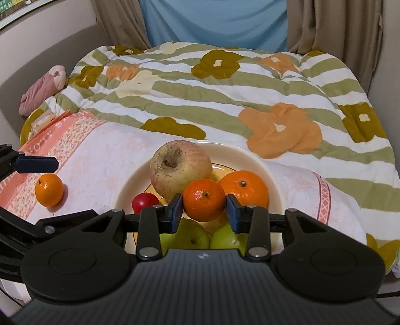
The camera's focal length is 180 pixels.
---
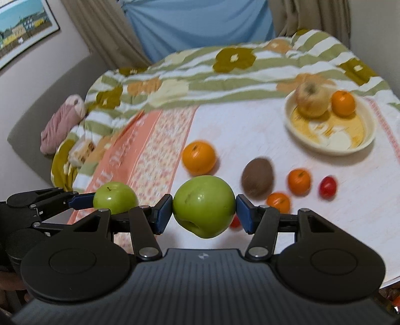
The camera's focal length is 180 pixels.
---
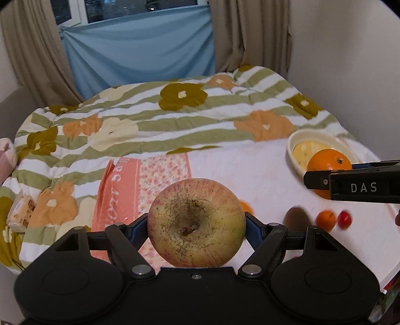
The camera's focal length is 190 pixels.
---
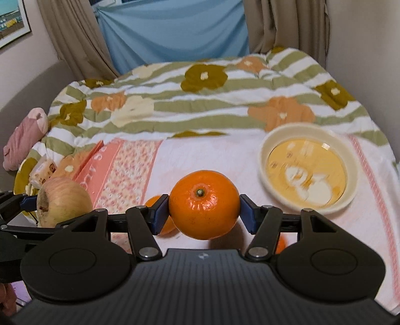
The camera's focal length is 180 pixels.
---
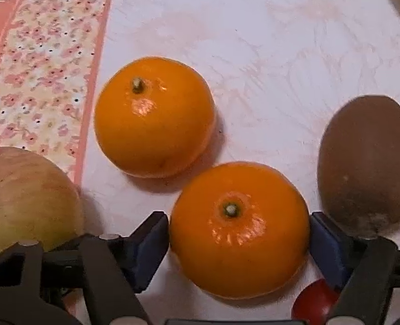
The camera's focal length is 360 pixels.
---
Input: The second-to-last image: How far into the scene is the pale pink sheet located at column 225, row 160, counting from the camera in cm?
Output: The distance between the camera and the pale pink sheet located at column 225, row 160 comes out to 35.9 cm.
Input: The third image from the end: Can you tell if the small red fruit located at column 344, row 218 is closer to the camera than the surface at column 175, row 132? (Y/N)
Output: Y.
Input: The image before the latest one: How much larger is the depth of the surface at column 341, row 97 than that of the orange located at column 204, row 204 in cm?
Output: Compared with the orange located at column 204, row 204, the surface at column 341, row 97 is farther from the lens by 55.7 cm.
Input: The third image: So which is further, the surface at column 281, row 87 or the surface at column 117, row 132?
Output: Between the surface at column 281, row 87 and the surface at column 117, row 132, the greater distance from the camera belongs to the surface at column 281, row 87.
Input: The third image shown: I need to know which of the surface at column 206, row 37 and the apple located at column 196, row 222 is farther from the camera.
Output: Comparing how far the surface at column 206, row 37 and the apple located at column 196, row 222 are from the camera, the farther is the surface at column 206, row 37.
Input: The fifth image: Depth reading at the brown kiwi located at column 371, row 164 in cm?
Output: The distance between the camera and the brown kiwi located at column 371, row 164 comes out to 14.0 cm.
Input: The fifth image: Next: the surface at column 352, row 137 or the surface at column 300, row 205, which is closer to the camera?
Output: In the depth comparison of the surface at column 352, row 137 and the surface at column 300, row 205, the closer one is the surface at column 300, row 205.
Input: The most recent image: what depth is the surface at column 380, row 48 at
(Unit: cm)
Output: The camera is separated from the surface at column 380, row 48 by 20.0 cm.
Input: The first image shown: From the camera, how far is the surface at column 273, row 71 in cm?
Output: The z-distance from the camera to the surface at column 273, row 71 is 73.0 cm.
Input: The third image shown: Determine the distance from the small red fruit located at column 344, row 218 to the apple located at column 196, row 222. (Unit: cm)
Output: Straight-line distance, the small red fruit located at column 344, row 218 to the apple located at column 196, row 222: 30.8 cm.
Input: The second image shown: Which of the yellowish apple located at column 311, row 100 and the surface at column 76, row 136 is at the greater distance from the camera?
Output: Comparing how far the yellowish apple located at column 311, row 100 and the surface at column 76, row 136 are from the camera, the farther is the surface at column 76, row 136.
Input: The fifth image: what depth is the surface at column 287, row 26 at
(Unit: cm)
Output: The surface at column 287, row 26 is at a depth of 22.3 cm.
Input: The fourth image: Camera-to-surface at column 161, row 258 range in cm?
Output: Seen from the camera, the surface at column 161, row 258 lies at a depth of 5.6 cm.
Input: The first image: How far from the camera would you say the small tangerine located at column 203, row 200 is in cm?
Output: The camera sees the small tangerine located at column 203, row 200 at a depth of 13.0 cm.
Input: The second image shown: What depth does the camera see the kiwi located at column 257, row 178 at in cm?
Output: Measured from the camera, the kiwi located at column 257, row 178 is 25.5 cm away.
